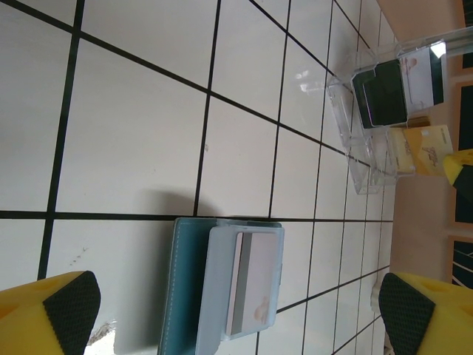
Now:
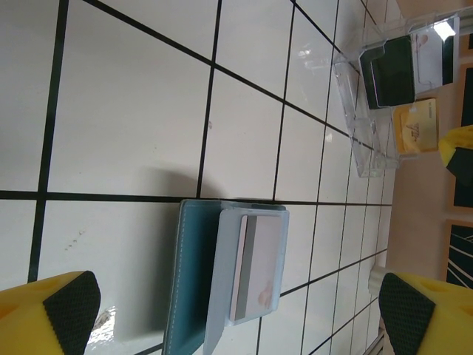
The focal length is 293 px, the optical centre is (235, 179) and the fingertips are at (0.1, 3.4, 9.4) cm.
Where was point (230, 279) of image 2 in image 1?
[226, 294]
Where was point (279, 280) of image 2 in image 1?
[276, 296]
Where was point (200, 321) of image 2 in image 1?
[194, 335]
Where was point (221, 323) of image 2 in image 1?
[216, 338]
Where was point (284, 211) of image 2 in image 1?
[279, 228]
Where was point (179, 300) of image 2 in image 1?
[173, 313]
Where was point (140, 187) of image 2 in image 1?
[140, 207]
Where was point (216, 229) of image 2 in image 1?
[207, 245]
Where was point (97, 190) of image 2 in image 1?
[101, 210]
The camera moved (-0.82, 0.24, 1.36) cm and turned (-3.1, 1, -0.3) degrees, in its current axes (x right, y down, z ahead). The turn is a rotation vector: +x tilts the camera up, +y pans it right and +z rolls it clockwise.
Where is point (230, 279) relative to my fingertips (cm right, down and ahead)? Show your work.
In image 1: (226, 294)
Lens distortion: small
Corrected for the turn = (226, 294) rotated by (3.1, -1, 0.3) degrees = (221, 276)
Parallax in x = 221 - 230 = -9 px, too small to triangulate
Depth ≈ 22.4 cm
Right of the camera = (x - centre x) × depth / focal length = (230 - 235) × 22.4 / 293 = -0.4 cm
Down from the camera = (y - centre y) × depth / focal length = (279 - 179) × 22.4 / 293 = 7.6 cm
From the fingertips = (right, down, depth) - fingertips = (-0.4, 7.6, 22.4) - (0.1, 3.4, 9.4) = (-0.5, 4.2, 13.0) cm
Between the fingers? no
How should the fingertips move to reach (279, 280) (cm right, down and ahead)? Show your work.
In image 1: (276, 296)
Lens distortion: small
Corrected for the turn = (276, 296) rotated by (3.1, -1, 0.3) degrees = (269, 278)
Parallax in x = 269 - 279 = -10 px
Pixels from centre = 269 - 235 = 34 px
Depth = (focal length × move right - pixels from centre × move ahead) / parallax = (293 × (-0.82) - 34 × 1.36) / (-10) = (-240.26 - 46.24) / (-10) = -286.5 / (-10) = 28.6 cm
Right of the camera = (x - centre x) × depth / focal length = (279 - 235) × 28.6 / 293 = 4.3 cm
Down from the camera = (y - centre y) × depth / focal length = (280 - 179) × 28.6 / 293 = 9.9 cm
From the fingertips = (right, down, depth) - fingertips = (4.3, 9.9, 28.6) - (0.1, 3.4, 9.4) = (4.2, 6.5, 19.2) cm
Between the fingers? no
